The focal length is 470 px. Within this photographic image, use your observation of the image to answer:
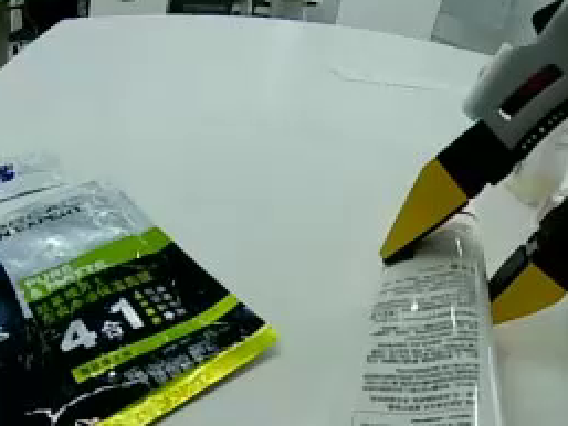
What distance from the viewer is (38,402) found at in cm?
13.2

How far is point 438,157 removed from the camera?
0.16m

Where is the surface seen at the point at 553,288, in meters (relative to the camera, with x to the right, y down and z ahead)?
(0.103, 0.028, 0.156)

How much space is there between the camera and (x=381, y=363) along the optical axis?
13.7 centimetres

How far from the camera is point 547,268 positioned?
0.15 meters

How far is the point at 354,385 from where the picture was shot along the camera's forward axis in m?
0.14

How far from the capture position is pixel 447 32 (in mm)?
3336

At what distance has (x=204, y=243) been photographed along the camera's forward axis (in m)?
0.22

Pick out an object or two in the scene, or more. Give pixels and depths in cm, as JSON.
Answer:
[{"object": "white tube", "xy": [416, 400], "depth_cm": 12.1}, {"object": "small blue-white packet", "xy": [7, 177], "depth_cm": 26.3}, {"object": "white table", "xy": [202, 109], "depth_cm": 39.5}, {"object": "green-and-black sachet", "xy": [78, 318], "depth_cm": 16.7}]

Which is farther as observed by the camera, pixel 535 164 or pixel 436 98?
pixel 436 98

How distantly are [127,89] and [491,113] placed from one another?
0.37 metres

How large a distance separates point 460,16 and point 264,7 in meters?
1.49

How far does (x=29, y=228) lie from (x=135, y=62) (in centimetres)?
37.0

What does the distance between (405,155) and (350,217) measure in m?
0.13

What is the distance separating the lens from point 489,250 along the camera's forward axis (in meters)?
0.25

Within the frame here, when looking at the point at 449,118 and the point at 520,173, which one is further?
the point at 449,118

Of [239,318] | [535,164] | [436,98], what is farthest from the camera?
[436,98]

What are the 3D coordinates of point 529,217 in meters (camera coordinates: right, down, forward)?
(0.170, 0.000, 0.294)
